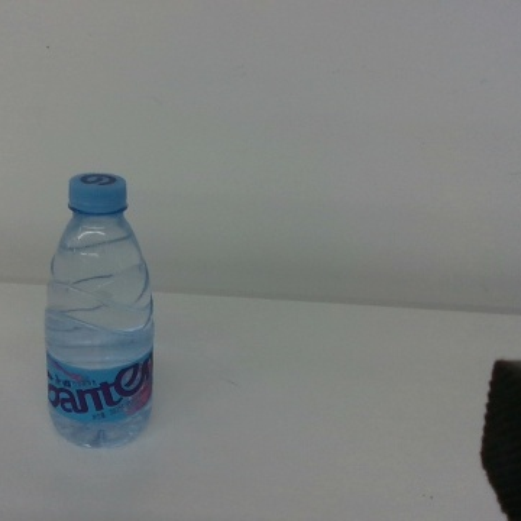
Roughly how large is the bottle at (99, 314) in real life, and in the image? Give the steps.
True span ≈ 16.4 cm
Opposite edges: (99, 174), (99, 446)
Span in pixels = 446 - 174 = 272 px
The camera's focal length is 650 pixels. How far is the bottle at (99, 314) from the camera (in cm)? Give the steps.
Distance = focal length * true span / span in pixels = 650 * 16.4 / 272 = 39.2 cm
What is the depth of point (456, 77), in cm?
56.7
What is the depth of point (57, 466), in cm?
39.0
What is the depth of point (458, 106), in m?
0.58
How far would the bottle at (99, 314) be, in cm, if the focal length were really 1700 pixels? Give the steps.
Distance = focal length * true span / span in pixels = 1700 * 16.4 / 272 = 102.5 cm
